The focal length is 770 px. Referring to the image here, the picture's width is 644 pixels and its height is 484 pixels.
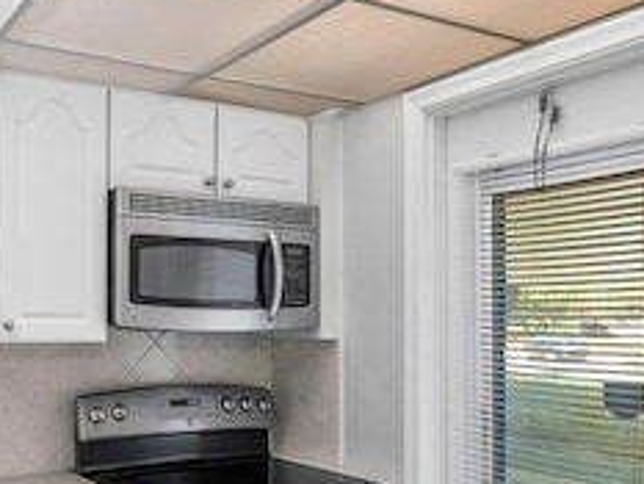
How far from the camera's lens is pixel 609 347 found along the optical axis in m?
2.15

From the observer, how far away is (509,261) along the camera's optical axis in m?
2.41

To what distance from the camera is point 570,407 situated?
220 cm

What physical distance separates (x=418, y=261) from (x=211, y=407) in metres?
0.90

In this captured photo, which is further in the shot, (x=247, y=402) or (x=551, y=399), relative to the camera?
(x=247, y=402)

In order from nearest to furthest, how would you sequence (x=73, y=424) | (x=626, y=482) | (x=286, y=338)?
(x=626, y=482) < (x=73, y=424) < (x=286, y=338)

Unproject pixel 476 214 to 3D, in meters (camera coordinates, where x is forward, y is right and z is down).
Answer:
(2.52, 0.44, -0.07)

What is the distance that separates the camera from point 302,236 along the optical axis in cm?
271

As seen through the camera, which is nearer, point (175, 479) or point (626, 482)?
point (626, 482)

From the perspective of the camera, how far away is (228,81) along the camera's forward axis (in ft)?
7.98

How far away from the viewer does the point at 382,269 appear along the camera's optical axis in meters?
2.61

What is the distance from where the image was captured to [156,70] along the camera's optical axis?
2.28 meters

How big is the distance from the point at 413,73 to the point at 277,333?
95 centimetres

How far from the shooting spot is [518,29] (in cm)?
216

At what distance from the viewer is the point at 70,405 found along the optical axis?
248cm

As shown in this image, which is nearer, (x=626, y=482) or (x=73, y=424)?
(x=626, y=482)

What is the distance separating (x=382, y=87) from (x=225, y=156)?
541mm

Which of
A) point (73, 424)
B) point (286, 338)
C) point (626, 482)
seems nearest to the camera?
point (626, 482)

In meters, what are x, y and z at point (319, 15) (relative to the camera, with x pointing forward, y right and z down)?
(1.98, -0.03, -0.54)

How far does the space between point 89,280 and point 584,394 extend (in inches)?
55.9

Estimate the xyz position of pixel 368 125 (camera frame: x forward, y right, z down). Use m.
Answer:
(2.72, 0.13, -0.38)

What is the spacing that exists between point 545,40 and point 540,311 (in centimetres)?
72

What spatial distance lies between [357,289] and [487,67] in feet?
2.60
